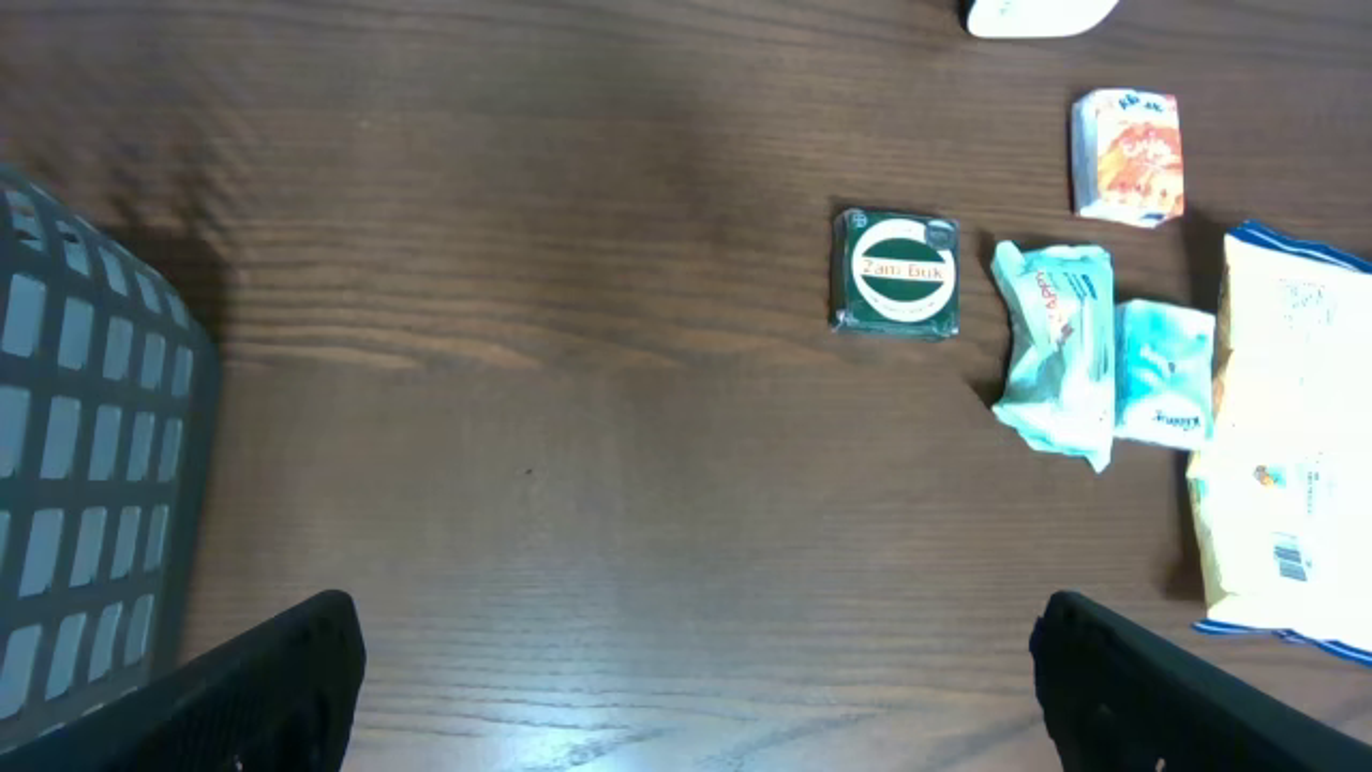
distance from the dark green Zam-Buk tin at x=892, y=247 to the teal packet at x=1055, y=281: 9.0 cm
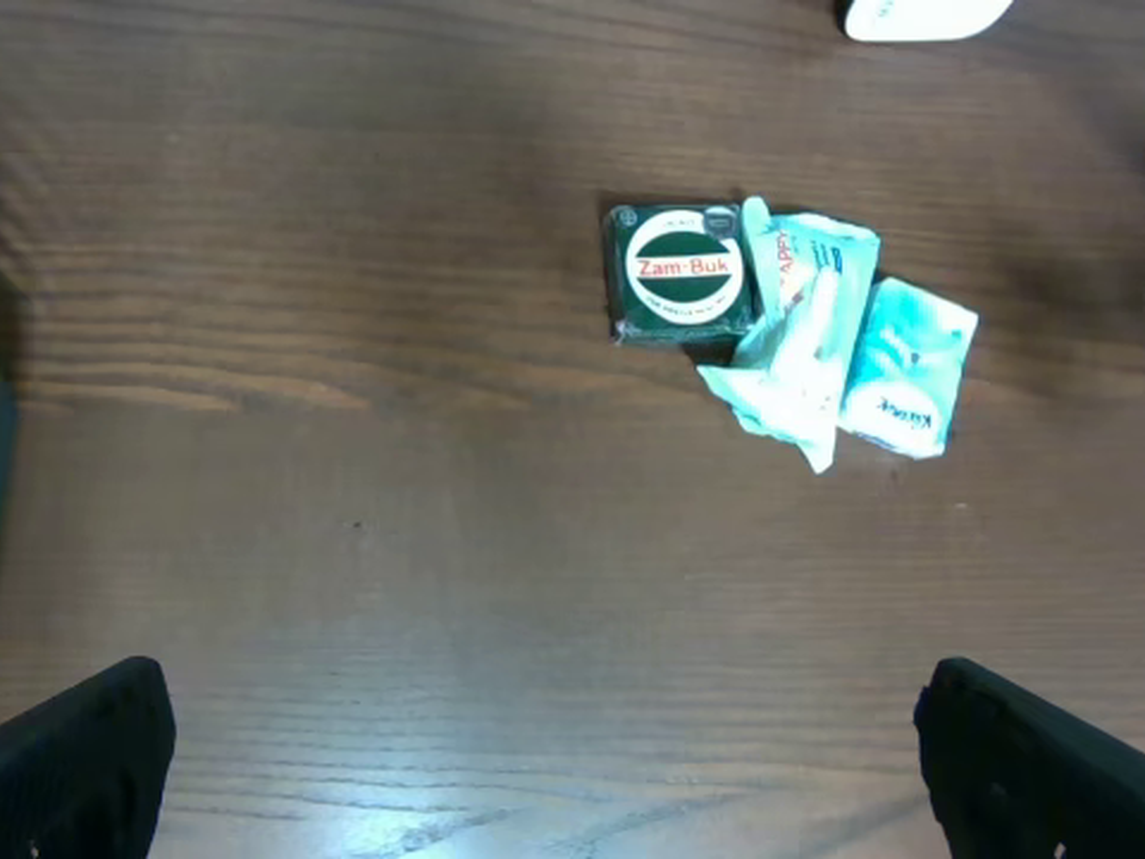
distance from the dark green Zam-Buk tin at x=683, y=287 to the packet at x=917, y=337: 11.3 cm
